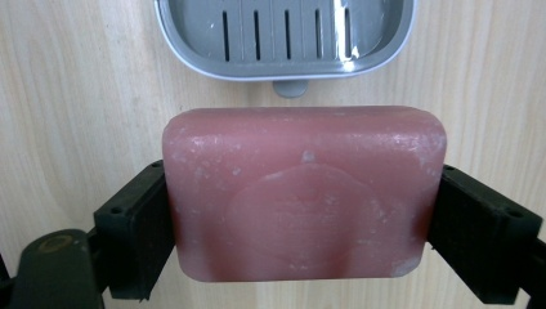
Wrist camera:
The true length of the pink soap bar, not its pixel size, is 74 mm.
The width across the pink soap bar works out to 51 mm.
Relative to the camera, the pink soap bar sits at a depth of 74 mm.
